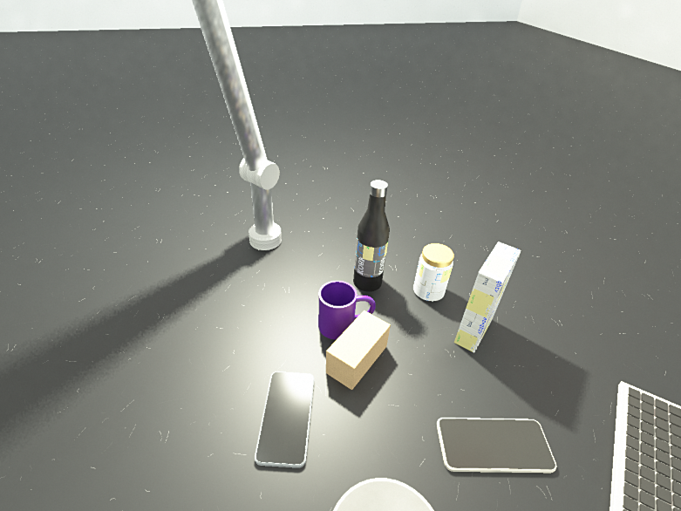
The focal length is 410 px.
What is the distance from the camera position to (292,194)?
43.46 inches

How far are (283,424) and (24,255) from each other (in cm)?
69.7

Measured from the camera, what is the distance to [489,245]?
967 millimetres

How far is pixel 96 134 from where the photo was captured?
1340 mm

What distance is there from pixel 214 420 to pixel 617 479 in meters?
0.57

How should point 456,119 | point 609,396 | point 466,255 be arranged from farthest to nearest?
1. point 456,119
2. point 466,255
3. point 609,396

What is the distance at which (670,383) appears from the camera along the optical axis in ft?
2.27

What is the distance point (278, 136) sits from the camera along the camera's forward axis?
139.3 cm

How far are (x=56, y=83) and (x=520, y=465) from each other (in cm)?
210.6

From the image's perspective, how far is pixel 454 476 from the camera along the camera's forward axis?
558 mm

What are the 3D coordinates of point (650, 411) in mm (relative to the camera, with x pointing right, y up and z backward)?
(478, -240, -629)

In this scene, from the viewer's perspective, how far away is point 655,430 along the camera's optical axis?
0.61 meters

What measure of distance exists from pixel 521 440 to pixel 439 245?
1.163ft

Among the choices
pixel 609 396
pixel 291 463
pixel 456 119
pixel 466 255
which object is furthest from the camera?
pixel 456 119

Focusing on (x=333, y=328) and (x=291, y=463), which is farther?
(x=333, y=328)

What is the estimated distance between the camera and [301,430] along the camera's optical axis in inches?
23.21

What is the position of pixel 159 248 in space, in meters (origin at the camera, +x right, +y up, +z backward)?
(-0.404, 0.017, -0.905)

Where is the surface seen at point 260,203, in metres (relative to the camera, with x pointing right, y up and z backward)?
(-0.167, 0.108, -0.849)

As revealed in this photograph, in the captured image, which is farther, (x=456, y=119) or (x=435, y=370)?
(x=456, y=119)

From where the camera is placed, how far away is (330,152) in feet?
4.32

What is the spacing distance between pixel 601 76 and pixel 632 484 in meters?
2.29

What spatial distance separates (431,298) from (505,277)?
0.20 meters
